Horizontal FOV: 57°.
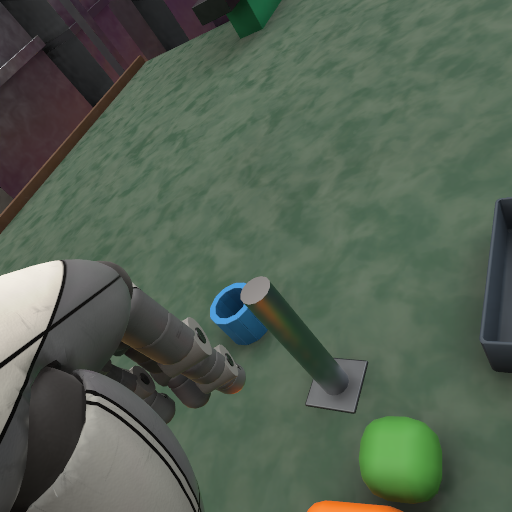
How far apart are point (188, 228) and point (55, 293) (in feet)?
2.235

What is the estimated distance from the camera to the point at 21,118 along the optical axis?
205.2 cm

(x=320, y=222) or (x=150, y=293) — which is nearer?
(x=320, y=222)

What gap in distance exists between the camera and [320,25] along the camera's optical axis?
1.055m

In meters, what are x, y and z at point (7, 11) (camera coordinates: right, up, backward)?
(-1.079, 1.062, -2.031)

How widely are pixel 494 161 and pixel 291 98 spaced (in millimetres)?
465

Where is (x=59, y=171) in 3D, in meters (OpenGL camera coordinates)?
(-0.591, 0.254, -1.406)

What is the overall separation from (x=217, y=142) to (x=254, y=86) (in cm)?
18.6

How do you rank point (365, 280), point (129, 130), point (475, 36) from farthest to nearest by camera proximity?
point (129, 130) > point (475, 36) > point (365, 280)

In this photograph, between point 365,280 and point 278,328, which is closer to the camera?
point 278,328

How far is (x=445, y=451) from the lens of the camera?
0.351 metres

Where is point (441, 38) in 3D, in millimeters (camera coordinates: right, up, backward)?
(294, 345, -742)

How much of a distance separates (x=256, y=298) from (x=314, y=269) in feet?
0.729

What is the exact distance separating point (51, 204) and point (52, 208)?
0.032m

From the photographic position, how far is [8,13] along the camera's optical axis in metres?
2.034

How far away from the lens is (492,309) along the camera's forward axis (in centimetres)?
37.4

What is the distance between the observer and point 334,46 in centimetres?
94.0

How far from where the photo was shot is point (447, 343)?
1.331ft

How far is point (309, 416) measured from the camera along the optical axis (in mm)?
430

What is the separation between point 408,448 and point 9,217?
51.88 inches

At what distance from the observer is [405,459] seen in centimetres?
31.7

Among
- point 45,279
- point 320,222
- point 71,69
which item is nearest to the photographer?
point 45,279

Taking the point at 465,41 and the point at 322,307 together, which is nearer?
the point at 322,307
